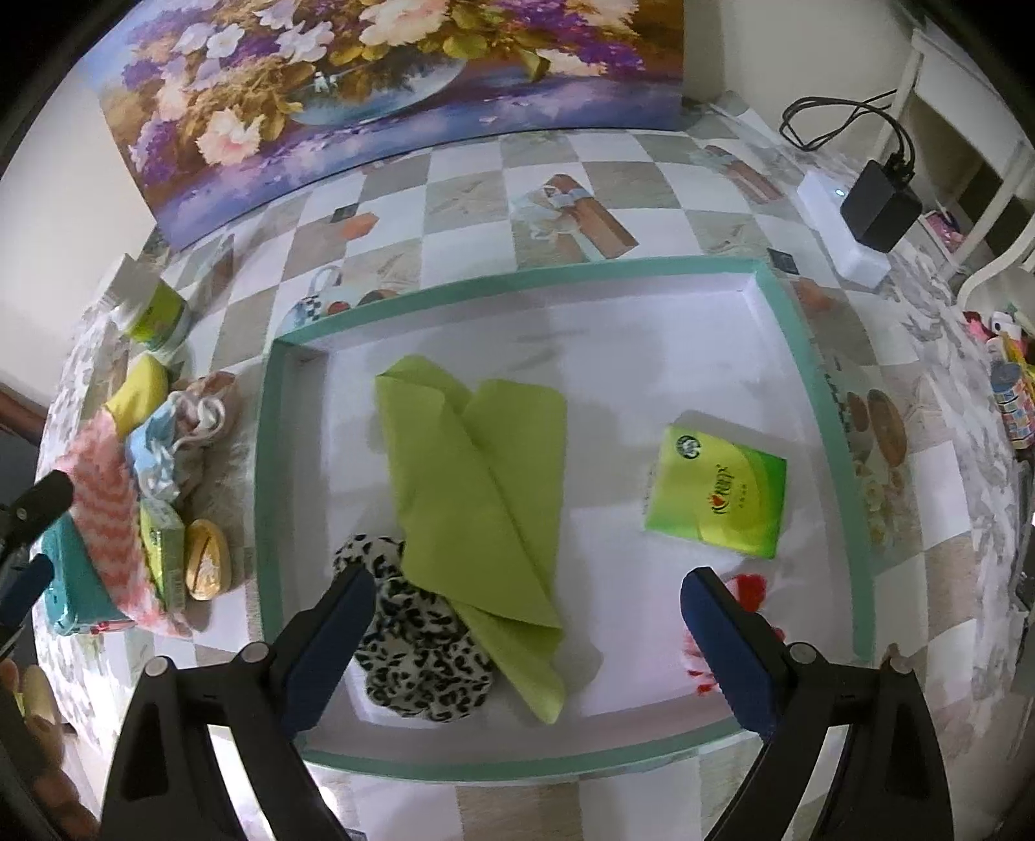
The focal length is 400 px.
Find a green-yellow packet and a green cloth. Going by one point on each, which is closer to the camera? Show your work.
Green-yellow packet: pixel (717, 491), depth: about 15.6 cm
Green cloth: pixel (476, 465), depth: about 17.7 cm
Comparison: 15.6 < 17.7
Closer: green-yellow packet
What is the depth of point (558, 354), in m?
0.21
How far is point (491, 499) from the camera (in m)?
0.17
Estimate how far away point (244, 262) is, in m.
0.27
